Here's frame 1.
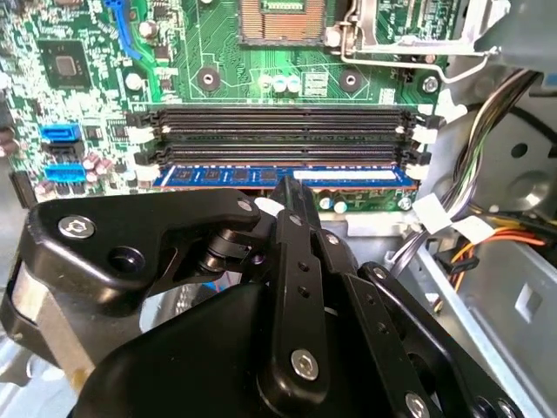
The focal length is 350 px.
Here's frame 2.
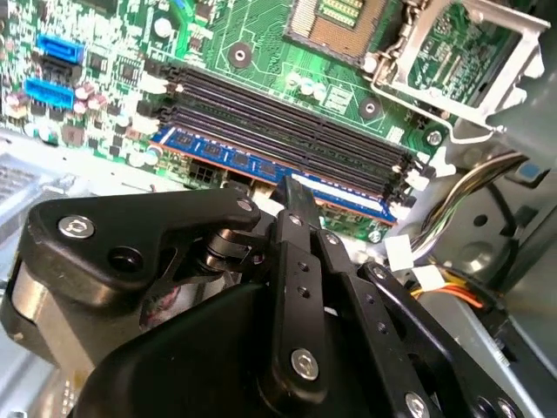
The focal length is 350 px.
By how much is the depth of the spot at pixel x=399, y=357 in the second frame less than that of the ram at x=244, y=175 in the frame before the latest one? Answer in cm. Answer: 10.4 cm
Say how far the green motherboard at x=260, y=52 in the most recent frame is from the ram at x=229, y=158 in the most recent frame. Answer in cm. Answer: approx. 5.6 cm
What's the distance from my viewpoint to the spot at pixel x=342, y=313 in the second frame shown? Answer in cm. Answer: approx. 9.3 cm
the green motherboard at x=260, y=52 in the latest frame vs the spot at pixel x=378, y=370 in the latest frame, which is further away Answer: the green motherboard at x=260, y=52 in the latest frame
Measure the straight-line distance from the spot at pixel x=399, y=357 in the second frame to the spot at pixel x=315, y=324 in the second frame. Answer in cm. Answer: approx. 2.1 cm
